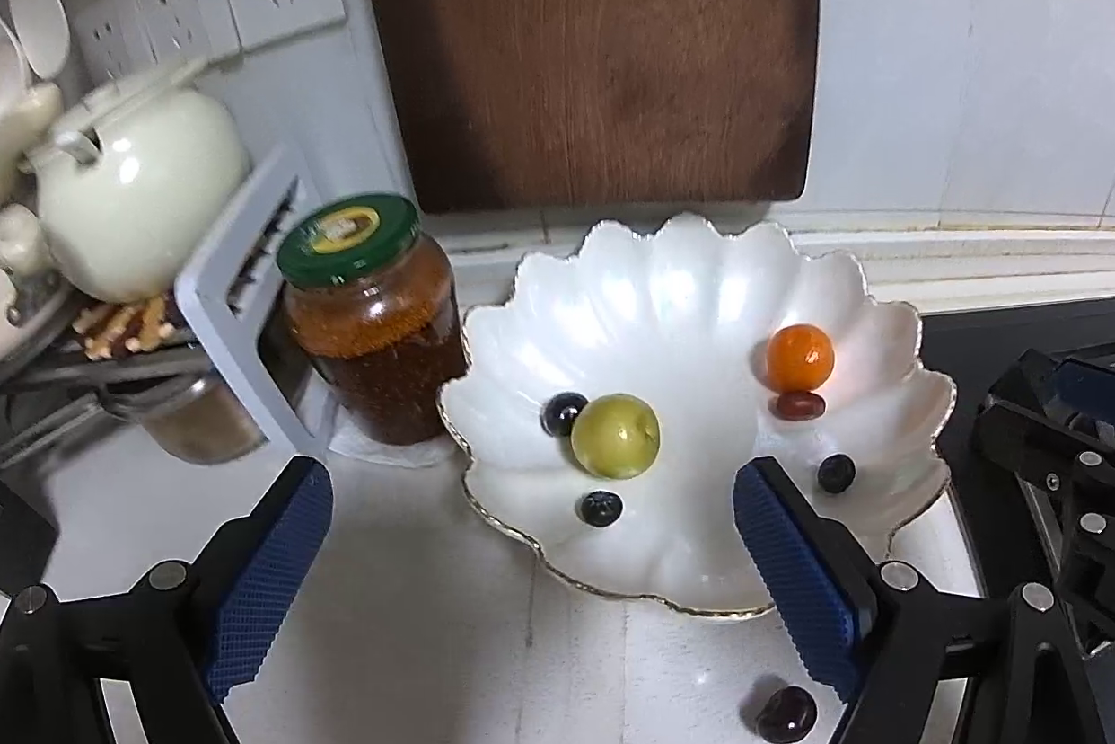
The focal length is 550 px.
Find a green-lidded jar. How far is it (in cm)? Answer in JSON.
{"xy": [369, 322], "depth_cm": 27.9}
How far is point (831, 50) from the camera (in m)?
0.302
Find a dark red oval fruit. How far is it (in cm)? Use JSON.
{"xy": [797, 407], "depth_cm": 30.5}
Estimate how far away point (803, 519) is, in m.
0.084
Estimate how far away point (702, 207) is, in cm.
39.0
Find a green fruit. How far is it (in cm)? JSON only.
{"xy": [616, 434], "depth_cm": 27.8}
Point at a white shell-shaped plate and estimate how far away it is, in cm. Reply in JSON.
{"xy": [674, 277], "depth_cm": 38.9}
